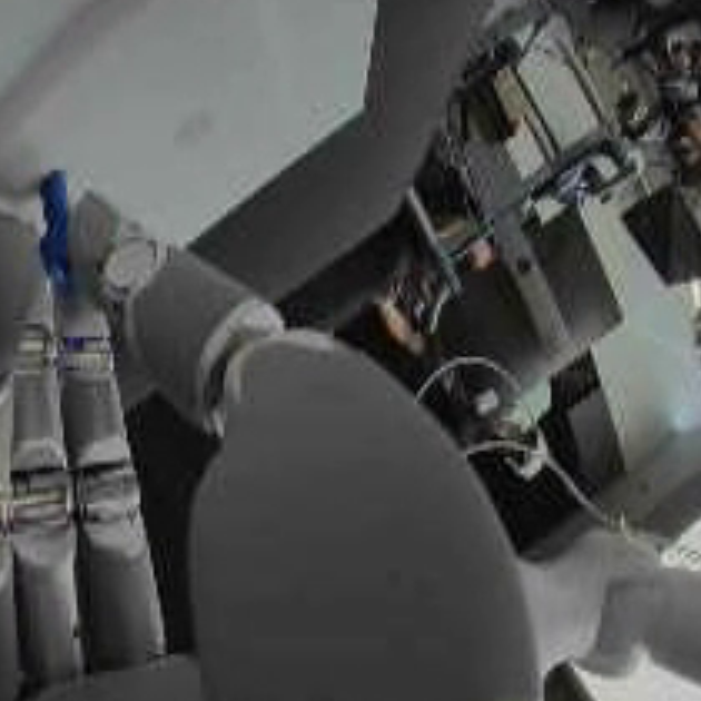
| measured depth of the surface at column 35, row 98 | 0.085 meters |
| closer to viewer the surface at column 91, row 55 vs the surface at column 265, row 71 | the surface at column 91, row 55 |
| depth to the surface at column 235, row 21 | 0.123 meters |
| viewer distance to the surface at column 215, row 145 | 0.175 meters |
